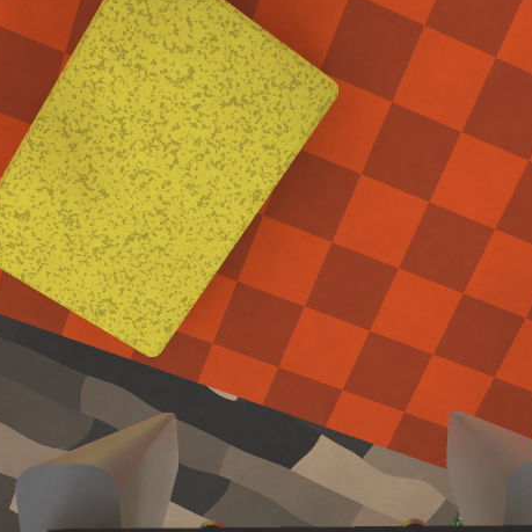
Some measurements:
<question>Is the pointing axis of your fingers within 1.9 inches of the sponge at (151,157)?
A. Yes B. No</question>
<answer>B. No</answer>
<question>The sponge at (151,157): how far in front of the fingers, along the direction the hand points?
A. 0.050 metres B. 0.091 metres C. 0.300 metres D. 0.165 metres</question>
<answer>A. 0.050 metres</answer>
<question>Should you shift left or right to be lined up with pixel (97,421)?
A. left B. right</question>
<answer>A. left</answer>
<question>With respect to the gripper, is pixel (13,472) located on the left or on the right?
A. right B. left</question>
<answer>B. left</answer>
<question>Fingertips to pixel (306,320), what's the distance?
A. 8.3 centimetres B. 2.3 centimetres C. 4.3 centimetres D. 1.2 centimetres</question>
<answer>A. 8.3 centimetres</answer>
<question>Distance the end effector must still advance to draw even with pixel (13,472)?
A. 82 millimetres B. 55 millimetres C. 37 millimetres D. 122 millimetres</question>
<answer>A. 82 millimetres</answer>
